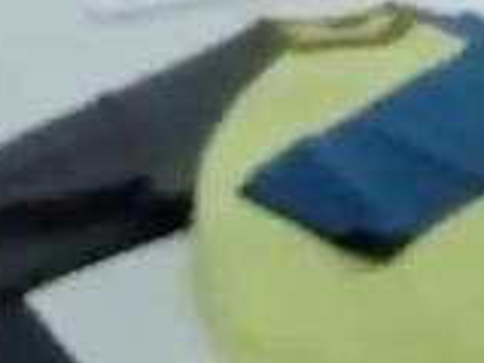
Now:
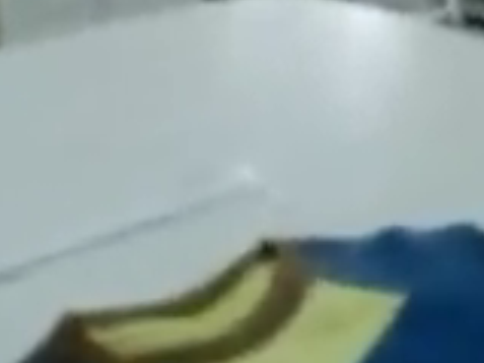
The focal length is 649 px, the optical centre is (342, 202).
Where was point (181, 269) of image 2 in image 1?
[332, 9]
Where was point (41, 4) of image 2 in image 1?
out of view
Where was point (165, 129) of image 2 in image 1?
out of view
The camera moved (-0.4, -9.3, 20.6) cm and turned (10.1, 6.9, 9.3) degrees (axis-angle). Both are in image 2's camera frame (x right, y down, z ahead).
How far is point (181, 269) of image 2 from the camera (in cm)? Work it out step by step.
In image 1: (332, 9)
Lens distortion: too large to triangulate
Depth by eye ≈ 34.0 cm
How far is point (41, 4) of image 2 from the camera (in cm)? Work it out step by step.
In image 1: out of view, so can't triangulate
Depth by eye ≈ 195.5 cm
